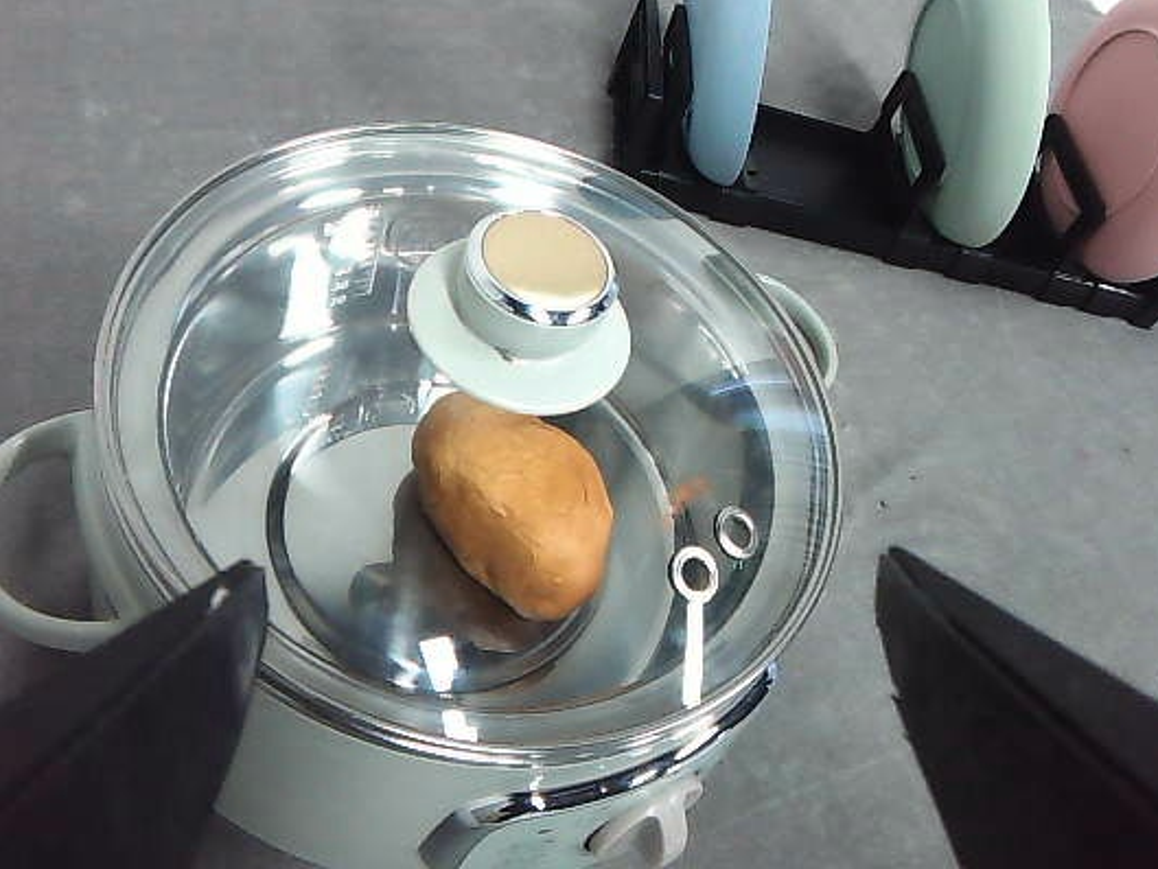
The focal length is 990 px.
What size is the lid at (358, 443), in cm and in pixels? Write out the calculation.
Real size ≈ 23.6 cm
Edges: (101, 443), (832, 443)
Size in pixels = 832 − 101 = 731 px
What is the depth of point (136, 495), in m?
0.271
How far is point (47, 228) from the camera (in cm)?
48.8
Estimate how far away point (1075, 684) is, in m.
0.091
